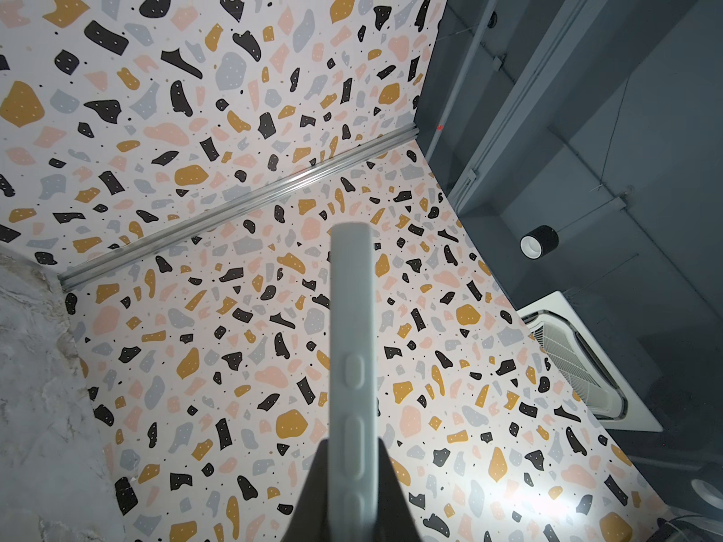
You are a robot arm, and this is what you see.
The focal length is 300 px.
1. I'd like to know how much farther the spot at x=196, y=35 is than the pale grey phone case at x=352, y=328 from where the camera is. [cm]
It's 38 cm deeper.
2. I'd like to know how much farther the spot at x=287, y=477 is than the spot at x=293, y=518 from where the camera is. [cm]
It's 54 cm deeper.
3. I'd like to know how much farther the spot at x=652, y=418 is than the spot at x=431, y=388 from where the camera is. [cm]
It's 126 cm deeper.
4. I'd like to know how much farther the spot at x=387, y=156 is than the spot at x=261, y=450 from where the camera is. [cm]
It's 28 cm deeper.
5. Report the point-to-point distance between the spot at x=293, y=518 and the pale grey phone case at x=352, y=328. [cm]
4 cm or so.
